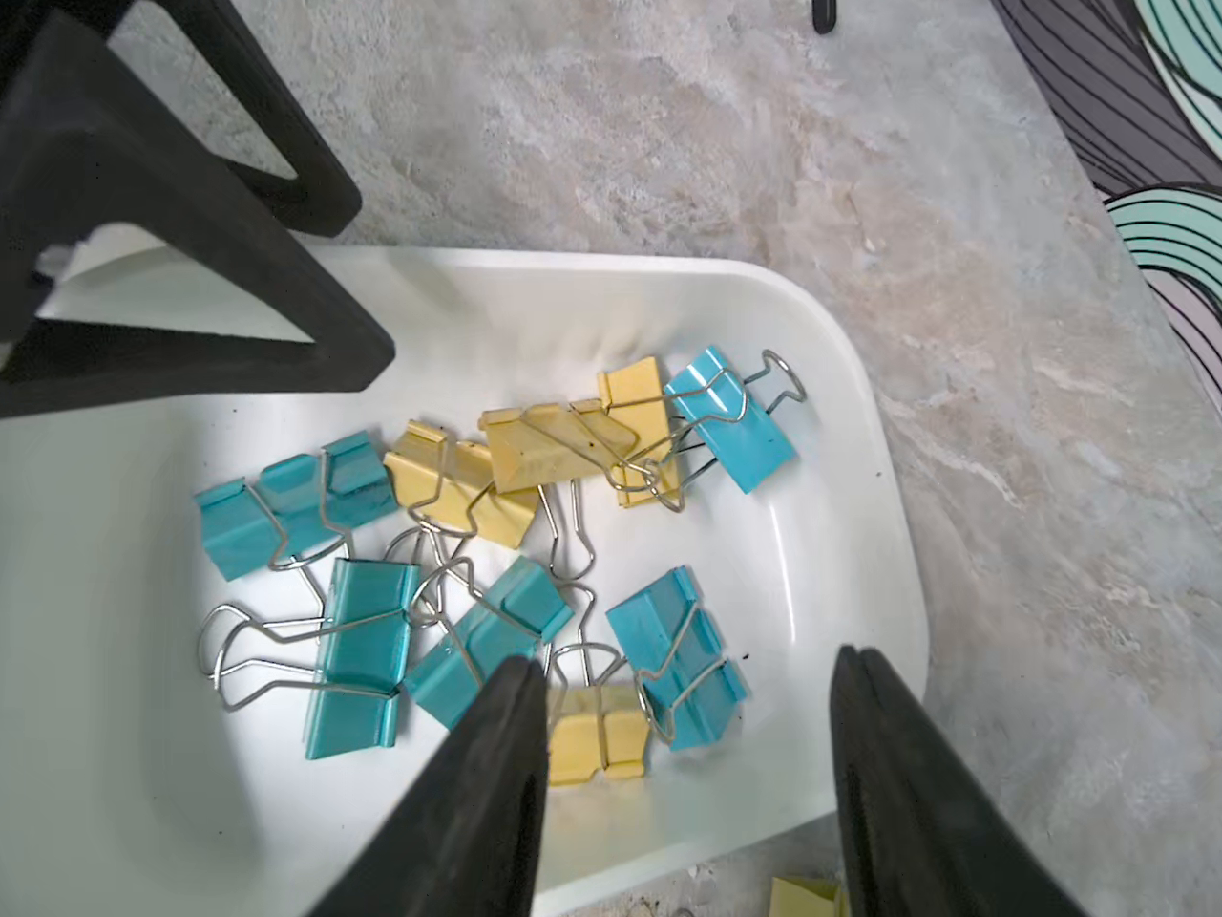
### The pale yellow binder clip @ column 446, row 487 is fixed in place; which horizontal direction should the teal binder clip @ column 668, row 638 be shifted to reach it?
Left.

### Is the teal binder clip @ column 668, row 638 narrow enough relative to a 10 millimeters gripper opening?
No.

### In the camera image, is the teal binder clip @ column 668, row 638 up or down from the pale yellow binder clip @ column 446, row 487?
Down.

